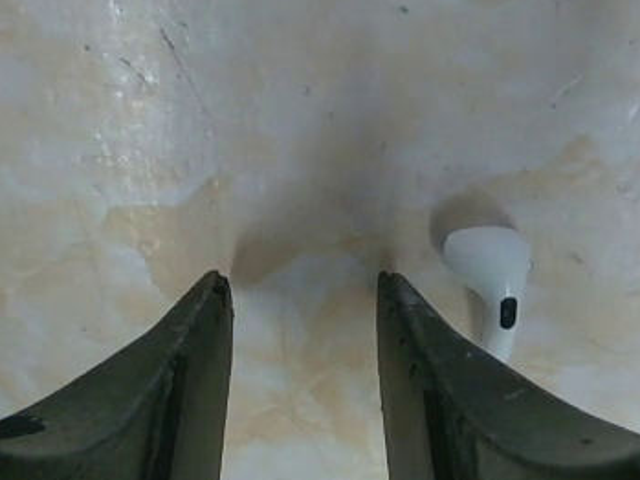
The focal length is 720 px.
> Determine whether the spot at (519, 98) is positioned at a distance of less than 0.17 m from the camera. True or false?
True.
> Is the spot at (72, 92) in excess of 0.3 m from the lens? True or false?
False.
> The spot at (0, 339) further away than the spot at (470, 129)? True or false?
True.
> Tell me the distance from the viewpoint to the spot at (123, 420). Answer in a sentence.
Relative to the camera, the spot at (123, 420) sits at a depth of 0.077 m.
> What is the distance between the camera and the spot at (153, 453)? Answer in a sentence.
The spot at (153, 453) appears at a camera distance of 0.076 m.
